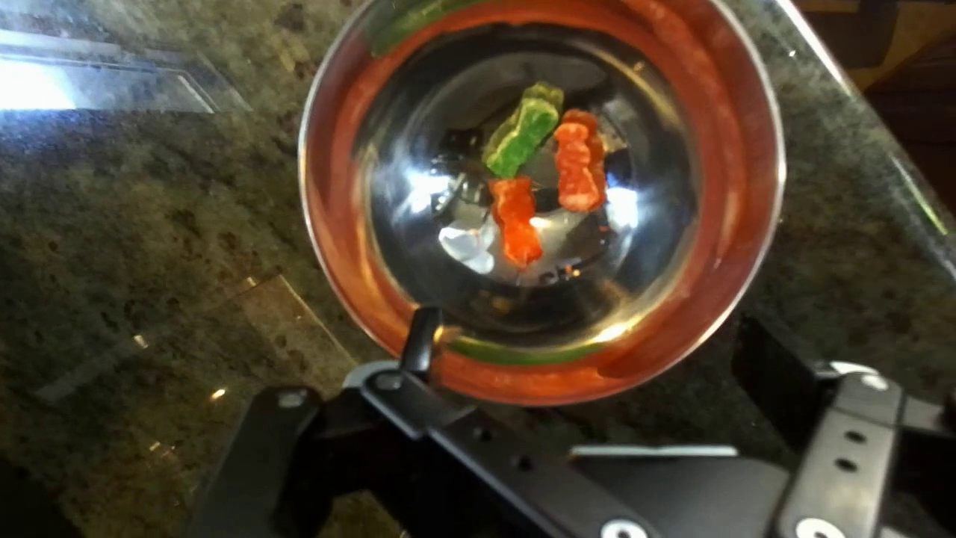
Does the red gummy bear located at [581, 161] measure wider than 3 centimetres across?
no
Report the depth value at the red gummy bear located at [581, 161]. Report lengths in cm.
18.6 centimetres
Give me the range from the camera to the orange-red gummy bear located at [515, 223]. Report lengths in cm.
19.4 centimetres
How long is the red gummy bear located at [581, 161], as best you can tell, in cm?
3.4 centimetres
